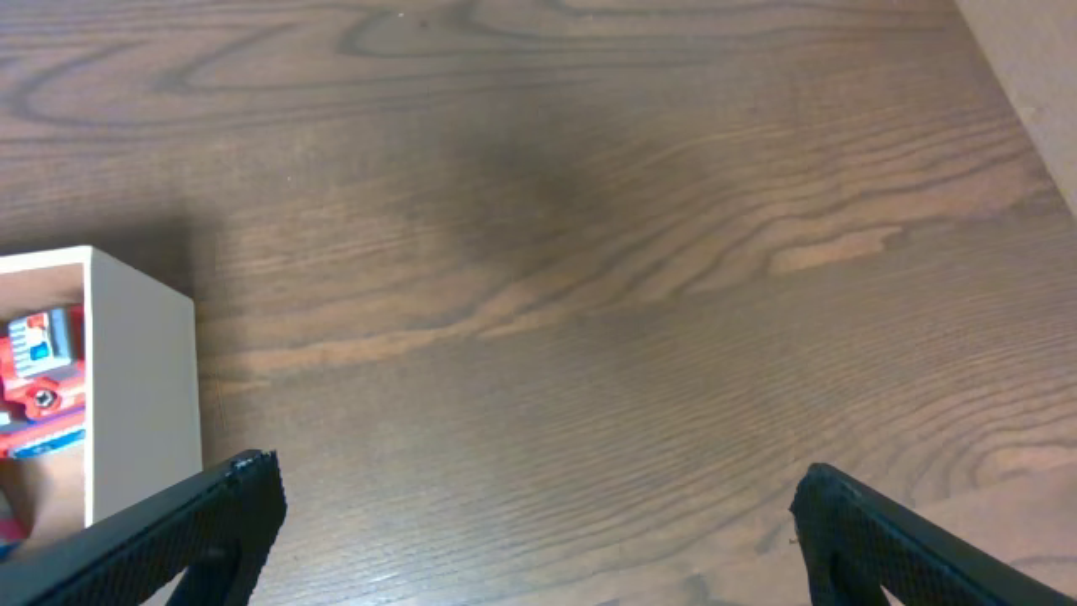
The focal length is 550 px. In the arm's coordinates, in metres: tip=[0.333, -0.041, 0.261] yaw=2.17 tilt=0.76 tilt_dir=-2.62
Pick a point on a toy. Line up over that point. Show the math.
Toy: pixel (42, 361)
Where the gripper would land: (505, 490)
Gap right in the image ≈ -0.233 m
Gap up in the image ≈ 0.060 m
Image right, in the arm's axes = (cos(yaw), sin(yaw)) = (cos(2.17), sin(2.17)) = (-0.564, 0.826)
Image up, in the arm's axes = (-sin(yaw), cos(yaw)) = (-0.826, -0.564)
Move = gap right × image right + gap up × image up = -0.233 × (-0.564, 0.826) + 0.060 × (-0.826, -0.564) = (0.082, -0.226) m
Goal = tip + move = (0.333, -0.041) + (0.082, -0.226) = (0.415, -0.267) m
Distance to move = √(0.082² + (-0.226)²) = 0.240 m
Lined up before moving (within 0.02 m)? 0.240 ≥ 0.02, so no
